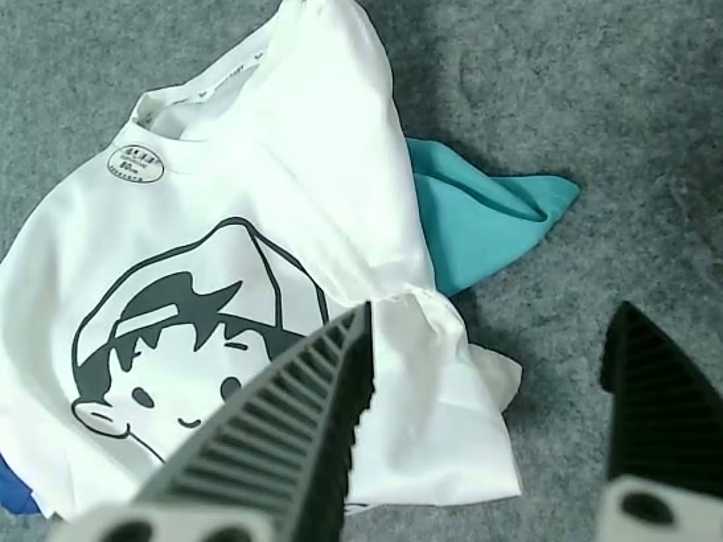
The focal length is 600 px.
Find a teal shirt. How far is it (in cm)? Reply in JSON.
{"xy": [483, 222], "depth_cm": 27.8}
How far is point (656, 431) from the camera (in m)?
0.089
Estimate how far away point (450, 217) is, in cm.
28.4
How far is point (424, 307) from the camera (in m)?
0.273
